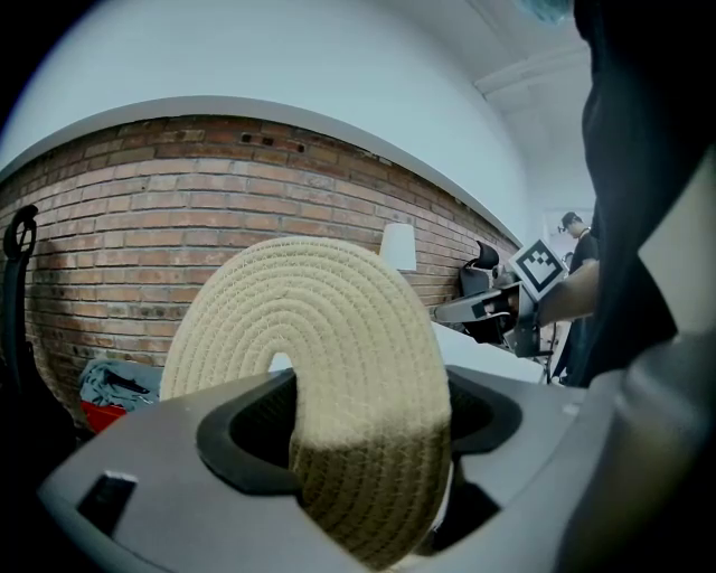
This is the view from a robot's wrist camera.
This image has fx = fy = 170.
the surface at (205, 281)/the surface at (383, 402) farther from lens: The surface at (205, 281)
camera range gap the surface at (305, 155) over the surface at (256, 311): 16.0 in
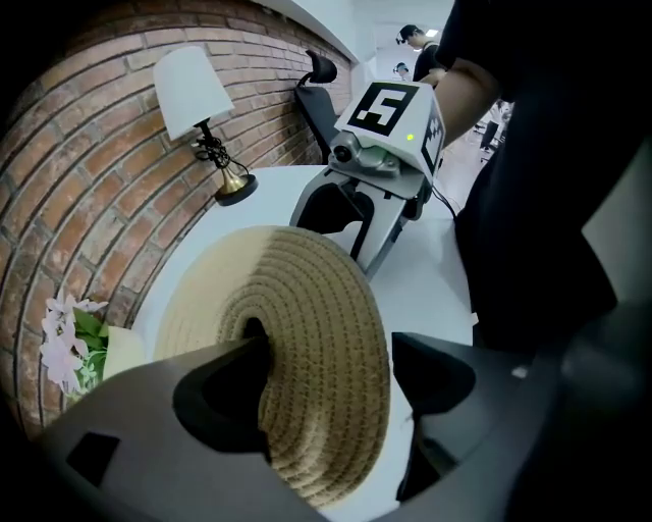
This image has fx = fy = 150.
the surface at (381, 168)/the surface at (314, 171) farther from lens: The surface at (314, 171)
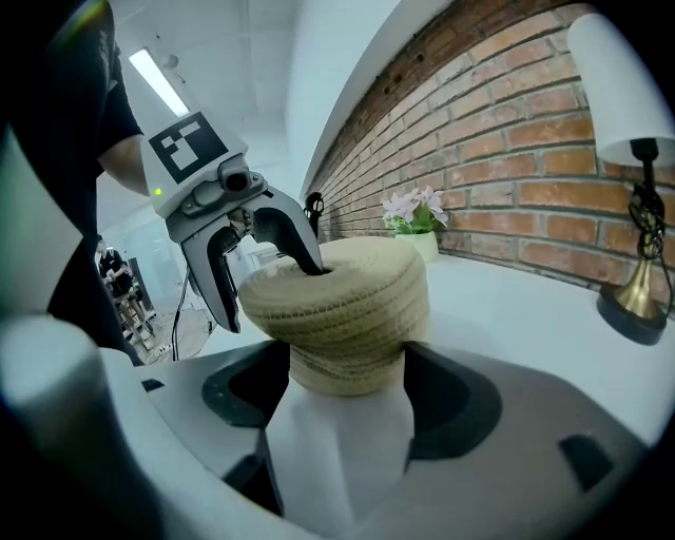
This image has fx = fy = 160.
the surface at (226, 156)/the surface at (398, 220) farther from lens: The surface at (398, 220)
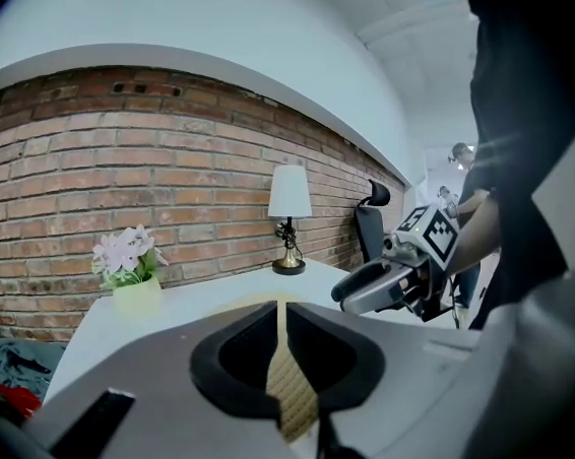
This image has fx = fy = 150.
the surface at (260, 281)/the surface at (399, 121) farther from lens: The surface at (399, 121)
